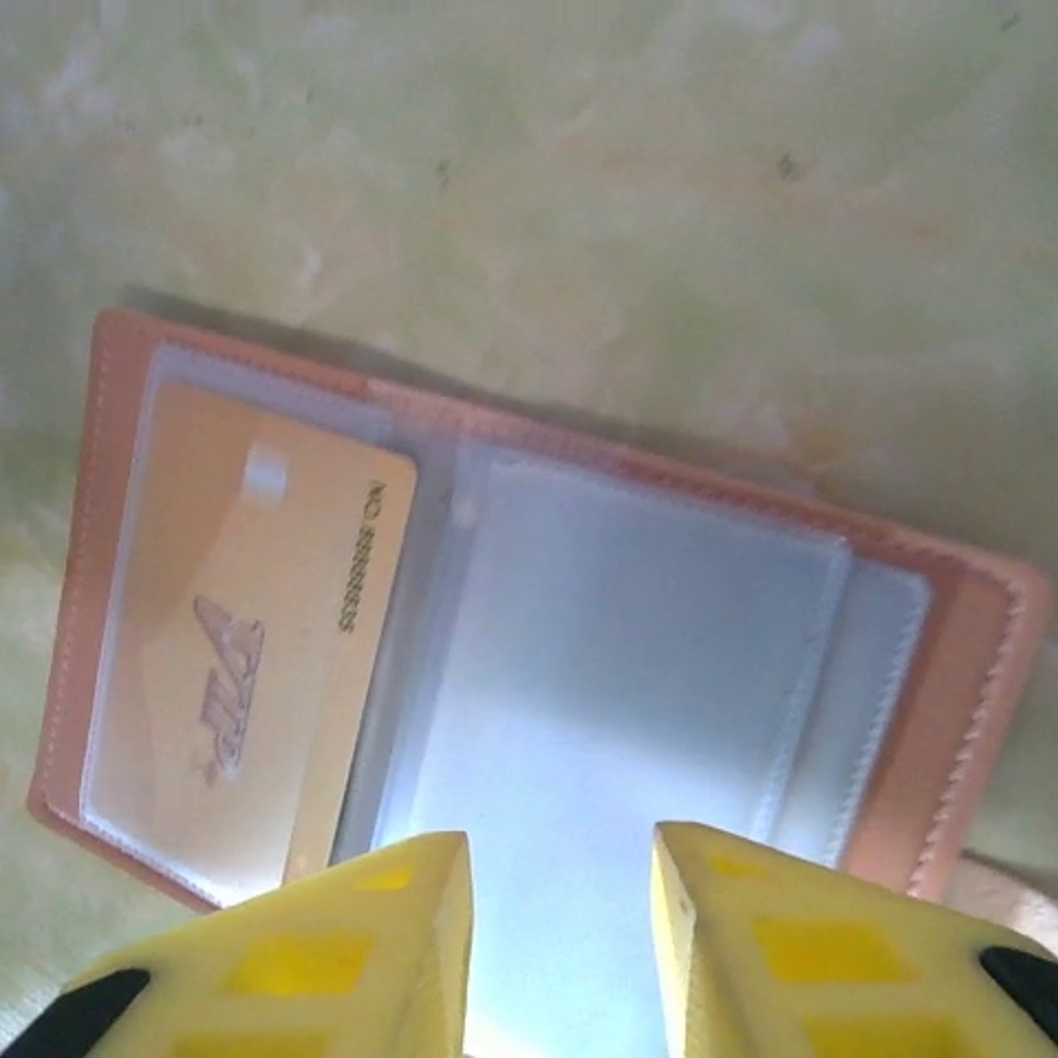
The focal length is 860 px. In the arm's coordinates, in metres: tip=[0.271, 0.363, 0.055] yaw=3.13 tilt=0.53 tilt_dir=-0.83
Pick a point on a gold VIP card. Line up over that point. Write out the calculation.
Gold VIP card: at (265, 519)
Going straight down, the gripper lands at: (653, 759)
Gap right in the image ≈ -0.070 m
Gap up in the image ≈ 0.036 m
Image right, in the arm's axes = (cos(yaw), sin(yaw)) = (cos(3.13), sin(3.13)) = (-1.000, 0.012)
Image up, in the arm's axes = (-sin(yaw), cos(yaw)) = (-0.012, -1.000)
Move = gap right × image right + gap up × image up = -0.070 × (-1.000, 0.012) + 0.036 × (-0.012, -1.000) = (0.070, -0.037) m
Target = tip + move = (0.271, 0.363) + (0.070, -0.037) = (0.341, 0.326) m
Length of the move = √(0.070² + (-0.037)²) = 0.079 m
Lined up before moving (within 0.02 m)? 0.079 ≥ 0.02, so no
